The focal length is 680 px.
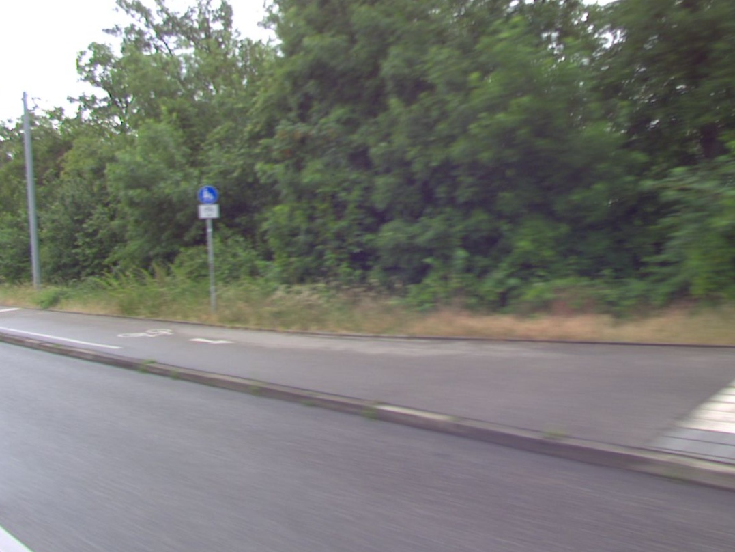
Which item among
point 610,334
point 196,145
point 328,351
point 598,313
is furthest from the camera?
point 196,145

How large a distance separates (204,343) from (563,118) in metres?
7.53

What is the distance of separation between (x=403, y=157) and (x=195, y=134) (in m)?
15.4

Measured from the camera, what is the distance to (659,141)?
1428cm

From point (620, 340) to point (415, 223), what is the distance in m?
5.69

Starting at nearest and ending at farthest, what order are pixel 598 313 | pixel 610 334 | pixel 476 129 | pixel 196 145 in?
pixel 610 334 → pixel 598 313 → pixel 476 129 → pixel 196 145

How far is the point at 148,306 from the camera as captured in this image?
18.7m

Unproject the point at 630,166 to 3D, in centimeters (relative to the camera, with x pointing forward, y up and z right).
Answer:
(1300, 208, 515)

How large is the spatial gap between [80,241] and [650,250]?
2423cm

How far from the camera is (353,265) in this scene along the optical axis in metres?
14.2

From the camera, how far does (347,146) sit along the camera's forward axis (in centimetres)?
1545

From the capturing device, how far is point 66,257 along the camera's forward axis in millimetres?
31229

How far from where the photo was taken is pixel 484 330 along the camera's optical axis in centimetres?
1044

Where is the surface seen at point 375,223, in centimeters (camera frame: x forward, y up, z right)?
(1461, 109, 18)

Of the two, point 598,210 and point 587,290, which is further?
point 598,210

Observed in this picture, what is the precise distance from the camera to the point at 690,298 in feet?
34.5

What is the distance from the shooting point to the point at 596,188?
12088 millimetres

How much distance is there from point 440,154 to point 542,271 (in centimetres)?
304

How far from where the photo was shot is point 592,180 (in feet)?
41.9

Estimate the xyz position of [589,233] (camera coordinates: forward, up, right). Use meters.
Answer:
(13.76, 0.85, 4.59)

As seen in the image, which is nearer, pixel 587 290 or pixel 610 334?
pixel 610 334

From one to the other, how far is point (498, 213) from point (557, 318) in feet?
9.26
